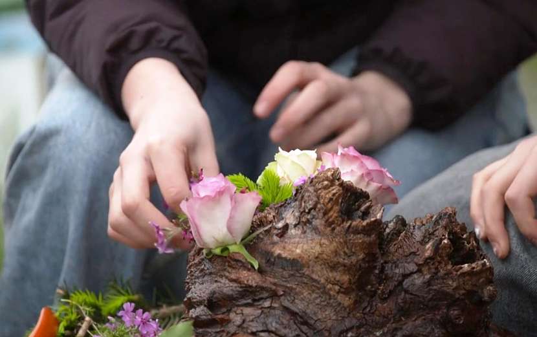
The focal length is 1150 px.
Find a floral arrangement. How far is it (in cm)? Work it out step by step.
Position in the image: (273, 184)
Opposite edges: (155, 233), (376, 161)
Span in the image = √((376 - 155)² + (233 - 161)²) = 232 px
Real span ≈ 16.7 cm
Distance = focal length · real span / span in the image = 1150 · 16.7 / 232 = 82.8 cm
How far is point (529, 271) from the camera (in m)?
0.89
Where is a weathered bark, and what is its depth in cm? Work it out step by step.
Position in the image: (345, 272)
Opposite edges: (187, 277), (492, 272)
Span in the image = √((492 - 187)² + (277 - 272)²) = 305 px
Real span ≈ 20.5 cm
Distance = focal length · real span / span in the image = 1150 · 20.5 / 305 = 77.3 cm
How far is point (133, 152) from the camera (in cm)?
94.8
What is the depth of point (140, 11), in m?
1.11
